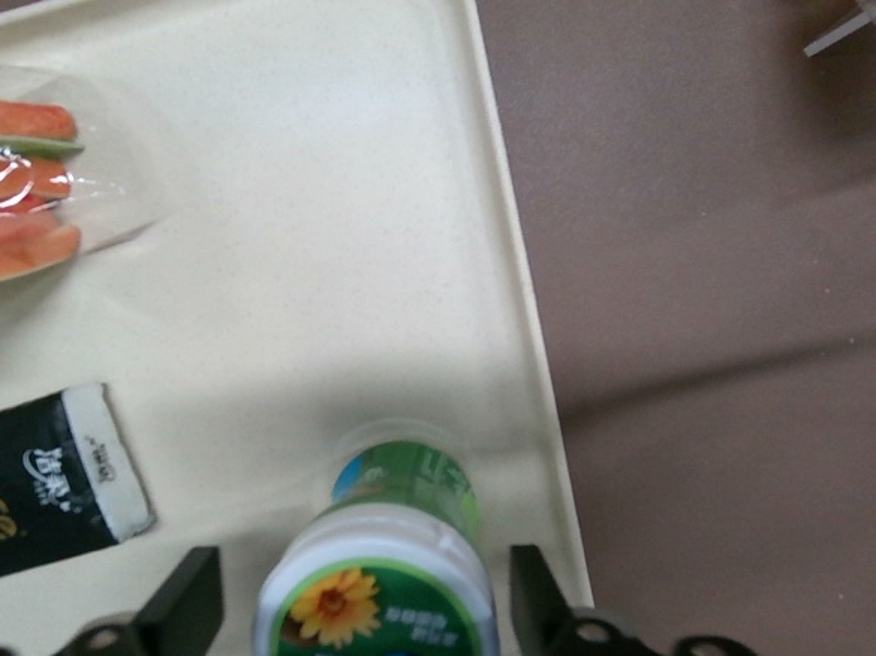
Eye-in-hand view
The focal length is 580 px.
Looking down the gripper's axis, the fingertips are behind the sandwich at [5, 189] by 31 millimeters.
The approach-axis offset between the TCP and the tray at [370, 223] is 50 millimeters.
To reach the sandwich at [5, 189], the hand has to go left.
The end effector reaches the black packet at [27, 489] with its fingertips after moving 111 millimeters to the left, 9 millimeters up and 28 millimeters forward.
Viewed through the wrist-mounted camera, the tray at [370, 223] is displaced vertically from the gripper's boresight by 93 millimeters up.
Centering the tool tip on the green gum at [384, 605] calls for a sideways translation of 5 millimeters to the right.
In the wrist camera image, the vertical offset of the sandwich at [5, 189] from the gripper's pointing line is 102 millimeters up.
